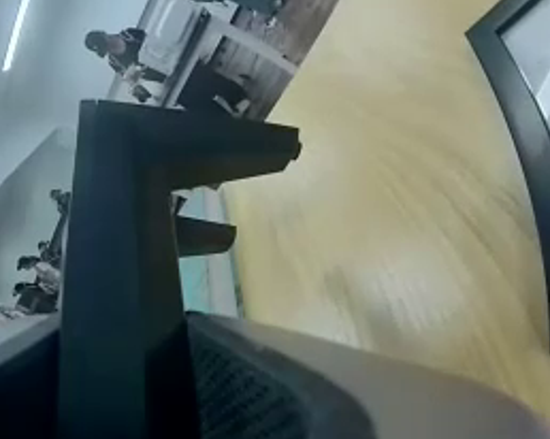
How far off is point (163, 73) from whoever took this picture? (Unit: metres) Depth: 1.901 metres.
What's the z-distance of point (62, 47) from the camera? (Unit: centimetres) That's 389.3 centimetres.
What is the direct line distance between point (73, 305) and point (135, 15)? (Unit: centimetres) Looks like 534.8 centimetres.
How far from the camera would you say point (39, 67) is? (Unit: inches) 152.0 inches from the camera.
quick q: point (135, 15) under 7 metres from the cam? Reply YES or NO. YES
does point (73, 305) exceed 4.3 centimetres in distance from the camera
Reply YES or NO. YES
